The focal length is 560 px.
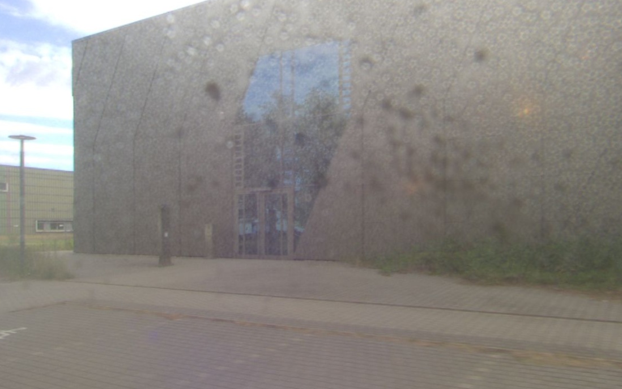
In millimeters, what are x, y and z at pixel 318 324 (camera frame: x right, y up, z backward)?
(99, -1914, -8459)

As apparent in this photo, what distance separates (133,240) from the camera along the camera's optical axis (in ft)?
79.3

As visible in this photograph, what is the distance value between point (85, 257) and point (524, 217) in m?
17.3

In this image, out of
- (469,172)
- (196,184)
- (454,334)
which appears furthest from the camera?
(196,184)

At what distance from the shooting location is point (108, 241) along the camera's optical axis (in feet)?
82.2

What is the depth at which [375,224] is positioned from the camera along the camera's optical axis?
60.6ft

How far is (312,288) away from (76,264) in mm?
11497

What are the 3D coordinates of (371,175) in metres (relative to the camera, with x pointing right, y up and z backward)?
(1.97, 0.59, -18.67)

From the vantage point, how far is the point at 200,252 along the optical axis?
22.2 metres

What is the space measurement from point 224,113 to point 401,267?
10039 millimetres

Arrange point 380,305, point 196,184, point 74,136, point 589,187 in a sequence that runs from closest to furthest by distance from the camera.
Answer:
1. point 380,305
2. point 589,187
3. point 196,184
4. point 74,136

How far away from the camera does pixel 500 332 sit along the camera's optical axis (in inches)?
311

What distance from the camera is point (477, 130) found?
670 inches

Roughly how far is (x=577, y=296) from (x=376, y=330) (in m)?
5.10

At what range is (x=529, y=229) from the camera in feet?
52.9

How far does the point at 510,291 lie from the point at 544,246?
83.8 inches

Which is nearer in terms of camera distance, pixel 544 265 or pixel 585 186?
pixel 544 265

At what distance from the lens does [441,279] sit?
1386 cm

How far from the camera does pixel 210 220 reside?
866 inches

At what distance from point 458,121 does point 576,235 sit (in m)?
4.59

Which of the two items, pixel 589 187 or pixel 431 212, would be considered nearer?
pixel 589 187

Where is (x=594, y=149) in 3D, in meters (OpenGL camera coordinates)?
(7.55, 1.14, -15.48)
